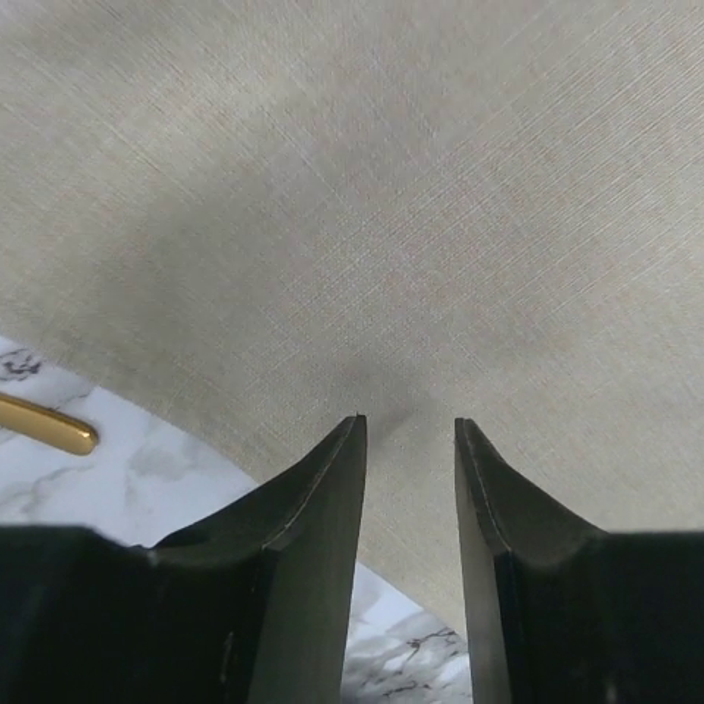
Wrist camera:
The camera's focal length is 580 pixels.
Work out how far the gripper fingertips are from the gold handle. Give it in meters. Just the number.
0.105

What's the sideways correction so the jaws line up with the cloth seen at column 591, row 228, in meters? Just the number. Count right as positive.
0.048

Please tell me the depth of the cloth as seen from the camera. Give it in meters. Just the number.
0.150

